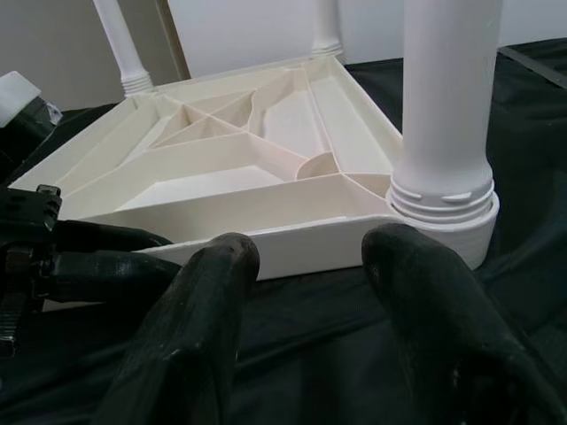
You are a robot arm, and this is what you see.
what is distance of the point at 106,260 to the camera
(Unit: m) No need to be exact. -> about 0.16 m
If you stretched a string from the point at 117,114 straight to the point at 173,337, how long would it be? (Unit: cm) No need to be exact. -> about 43 cm
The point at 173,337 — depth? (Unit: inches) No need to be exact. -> about 2 in
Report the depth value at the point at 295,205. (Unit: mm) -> about 211 mm
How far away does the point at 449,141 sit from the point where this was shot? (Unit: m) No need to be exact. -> about 0.15 m
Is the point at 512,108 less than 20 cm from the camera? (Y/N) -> N
